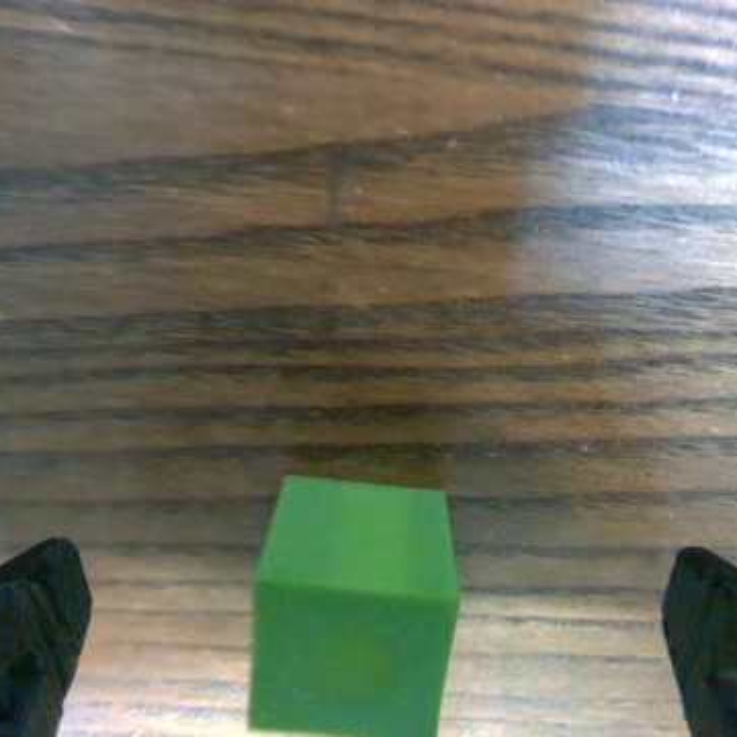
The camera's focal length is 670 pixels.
Laterally, the green cube lies away from the gripper tips by 0.2 cm left.
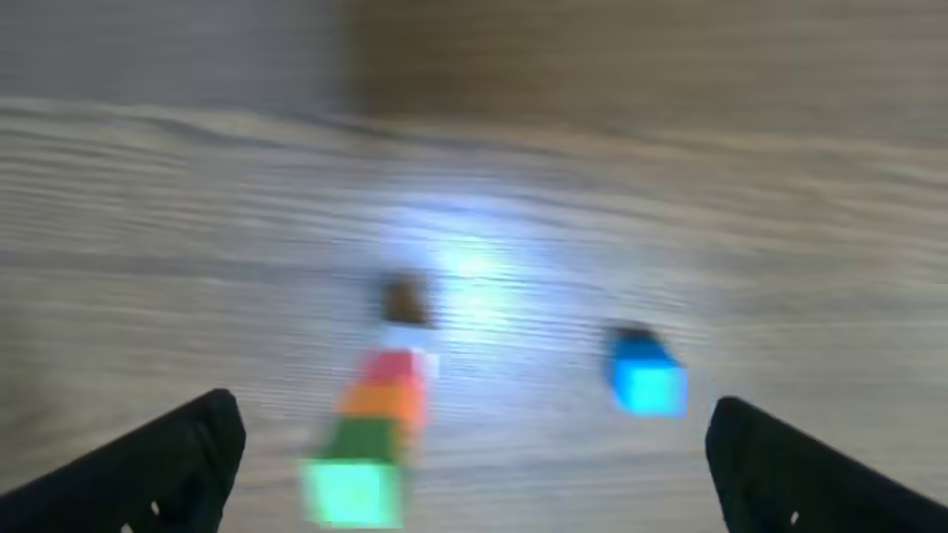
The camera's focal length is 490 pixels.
Laterally, the blue cube lies away from the gripper tips by 8.1 cm right.
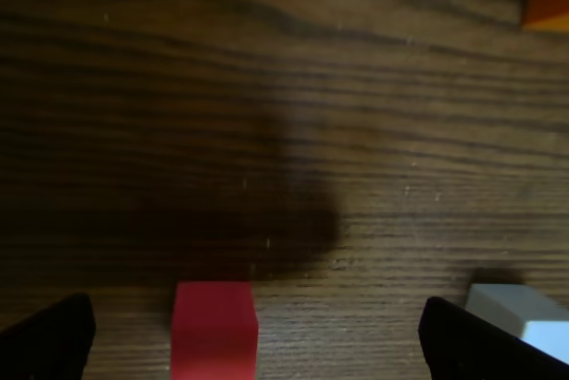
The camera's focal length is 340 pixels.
Laterally, the pink-red cube near (215,327) lies away from the gripper tips by 1.1 cm left.
